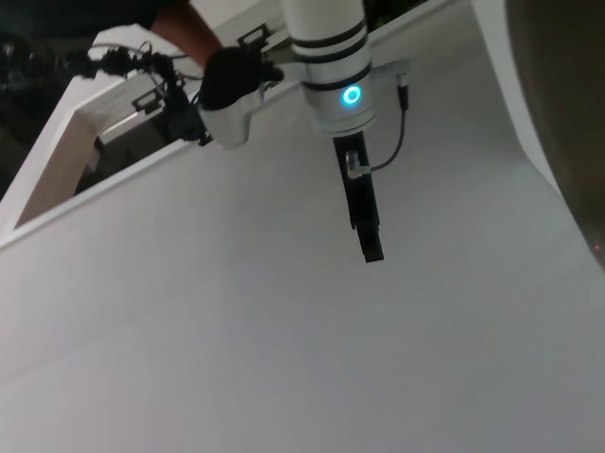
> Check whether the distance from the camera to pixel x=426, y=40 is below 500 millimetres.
no
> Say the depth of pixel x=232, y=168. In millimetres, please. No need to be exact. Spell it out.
one thousand ninety-five millimetres
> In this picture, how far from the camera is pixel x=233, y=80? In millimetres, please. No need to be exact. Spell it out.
five hundred forty-five millimetres
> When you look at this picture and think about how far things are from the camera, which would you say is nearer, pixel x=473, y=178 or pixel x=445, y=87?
pixel x=473, y=178
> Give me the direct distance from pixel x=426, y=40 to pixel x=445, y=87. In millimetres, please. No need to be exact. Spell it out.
one hundred seventy-two millimetres
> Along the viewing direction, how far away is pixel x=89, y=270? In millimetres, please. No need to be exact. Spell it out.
one thousand eighty-one millimetres
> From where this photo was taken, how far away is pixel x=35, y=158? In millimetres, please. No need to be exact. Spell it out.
one thousand five hundred ten millimetres
